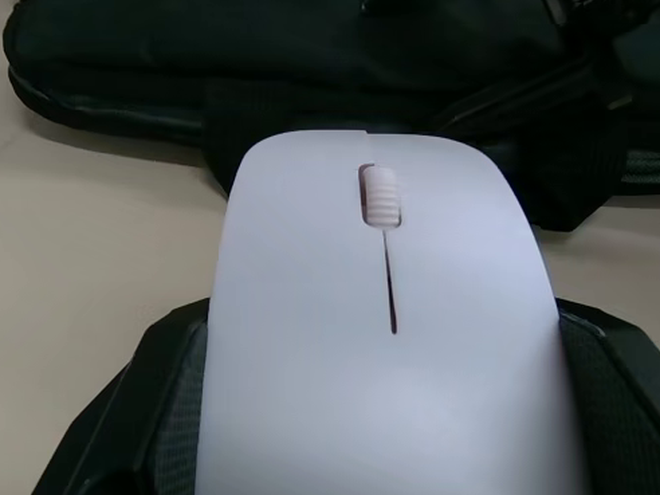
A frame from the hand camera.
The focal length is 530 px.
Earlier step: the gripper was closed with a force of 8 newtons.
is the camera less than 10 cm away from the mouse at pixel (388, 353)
yes
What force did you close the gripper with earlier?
I closed the gripper with a force of 8 newtons.
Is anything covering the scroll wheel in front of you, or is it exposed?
The scroll wheel is exposed, with nothing covering it.
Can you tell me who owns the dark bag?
I can't tell who owns the bag from this photo.
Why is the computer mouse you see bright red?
The mouse isn't bright red; it's white.
